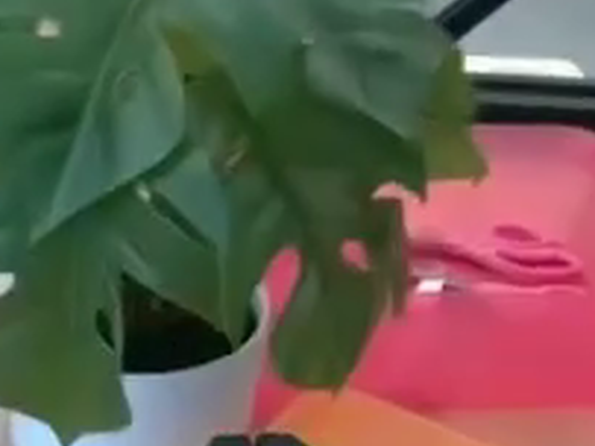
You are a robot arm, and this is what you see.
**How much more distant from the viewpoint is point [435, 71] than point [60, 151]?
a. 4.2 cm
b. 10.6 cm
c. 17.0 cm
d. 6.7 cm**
a

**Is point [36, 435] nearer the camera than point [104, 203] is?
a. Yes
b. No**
b

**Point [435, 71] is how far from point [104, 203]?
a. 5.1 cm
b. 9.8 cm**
b

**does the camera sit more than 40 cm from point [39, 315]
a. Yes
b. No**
b

